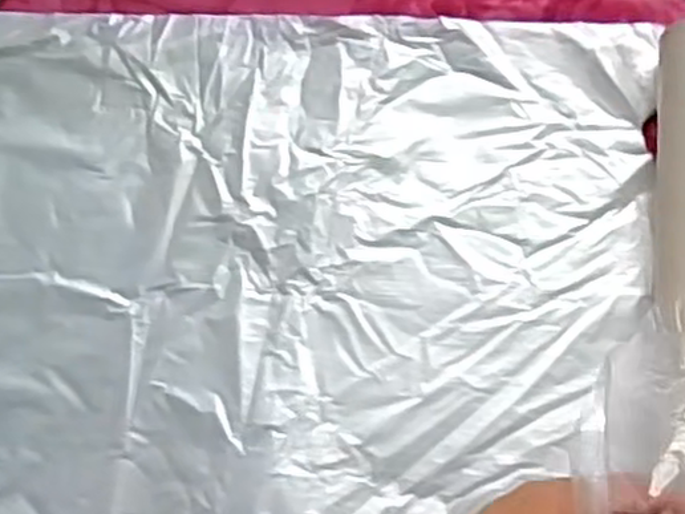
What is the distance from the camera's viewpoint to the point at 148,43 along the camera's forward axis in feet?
1.530

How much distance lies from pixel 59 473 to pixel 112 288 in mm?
82

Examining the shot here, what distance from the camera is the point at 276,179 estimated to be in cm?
42.8

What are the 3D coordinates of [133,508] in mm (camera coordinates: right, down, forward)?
(-84, 100, 375)

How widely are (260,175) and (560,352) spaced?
6.32 inches

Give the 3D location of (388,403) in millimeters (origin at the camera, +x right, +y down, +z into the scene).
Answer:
(20, 61, 386)

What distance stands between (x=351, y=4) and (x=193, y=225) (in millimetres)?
147

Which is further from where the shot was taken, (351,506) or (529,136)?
(529,136)

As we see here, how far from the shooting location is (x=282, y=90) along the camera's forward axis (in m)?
0.450

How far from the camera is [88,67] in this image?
18.23 inches

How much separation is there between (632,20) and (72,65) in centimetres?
29.2

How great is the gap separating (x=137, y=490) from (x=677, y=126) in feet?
0.922

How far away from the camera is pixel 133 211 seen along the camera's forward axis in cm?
43.2

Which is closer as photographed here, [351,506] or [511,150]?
[351,506]

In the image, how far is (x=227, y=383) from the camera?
0.393 meters

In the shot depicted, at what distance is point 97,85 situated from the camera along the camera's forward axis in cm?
45.9

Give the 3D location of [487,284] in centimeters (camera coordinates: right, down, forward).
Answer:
(6.6, 1.2, 40.4)

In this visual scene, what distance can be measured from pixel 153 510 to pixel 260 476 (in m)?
0.045

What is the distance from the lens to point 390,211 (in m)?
0.420

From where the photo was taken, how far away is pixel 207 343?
40.1cm
